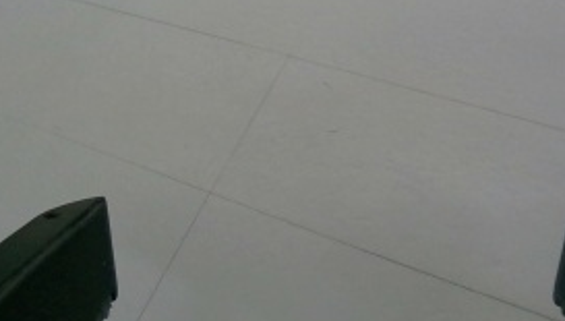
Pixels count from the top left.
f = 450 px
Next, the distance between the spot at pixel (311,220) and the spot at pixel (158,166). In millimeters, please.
Around 83 mm.

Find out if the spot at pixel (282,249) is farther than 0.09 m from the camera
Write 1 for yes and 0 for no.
1

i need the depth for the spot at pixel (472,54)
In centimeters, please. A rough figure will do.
Depth: 24 cm.

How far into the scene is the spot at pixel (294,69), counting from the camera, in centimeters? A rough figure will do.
Estimated at 25 cm.

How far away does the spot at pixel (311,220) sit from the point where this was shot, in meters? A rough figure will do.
About 0.20 m.

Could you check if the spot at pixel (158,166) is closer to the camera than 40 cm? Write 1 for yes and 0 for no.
1

